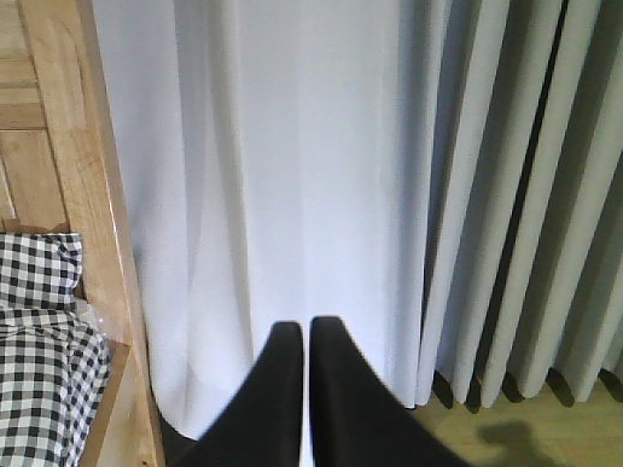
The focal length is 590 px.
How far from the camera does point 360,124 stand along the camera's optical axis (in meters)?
0.870

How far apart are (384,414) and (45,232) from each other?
2.692 feet

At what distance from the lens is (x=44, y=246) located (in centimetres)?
79.7

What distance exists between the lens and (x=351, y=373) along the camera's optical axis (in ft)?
0.313

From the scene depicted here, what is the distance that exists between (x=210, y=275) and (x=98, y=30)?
39.4cm

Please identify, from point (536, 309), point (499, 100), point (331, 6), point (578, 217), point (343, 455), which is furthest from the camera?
point (536, 309)

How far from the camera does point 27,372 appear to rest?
66.5cm

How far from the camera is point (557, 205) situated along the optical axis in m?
1.132

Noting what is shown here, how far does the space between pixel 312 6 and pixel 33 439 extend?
61.5 cm

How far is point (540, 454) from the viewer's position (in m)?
1.257

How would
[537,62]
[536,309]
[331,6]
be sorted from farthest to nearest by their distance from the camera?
[536,309]
[537,62]
[331,6]

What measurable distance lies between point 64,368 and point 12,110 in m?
0.317

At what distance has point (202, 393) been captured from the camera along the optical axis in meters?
0.990

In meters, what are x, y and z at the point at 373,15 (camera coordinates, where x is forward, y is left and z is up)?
(0.801, -0.084, 0.295)

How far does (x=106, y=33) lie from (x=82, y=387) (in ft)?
1.520

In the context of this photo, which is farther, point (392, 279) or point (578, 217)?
point (578, 217)

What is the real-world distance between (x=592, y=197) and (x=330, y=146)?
0.518 metres

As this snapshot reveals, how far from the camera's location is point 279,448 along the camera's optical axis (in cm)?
7.5

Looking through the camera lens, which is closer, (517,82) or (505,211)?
(517,82)

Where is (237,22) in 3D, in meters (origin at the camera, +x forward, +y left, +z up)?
(0.751, 0.094, 0.268)

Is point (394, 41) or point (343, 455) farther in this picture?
point (394, 41)

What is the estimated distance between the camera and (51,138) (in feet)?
2.429

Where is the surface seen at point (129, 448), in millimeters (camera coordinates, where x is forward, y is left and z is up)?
(912, 272, -322)
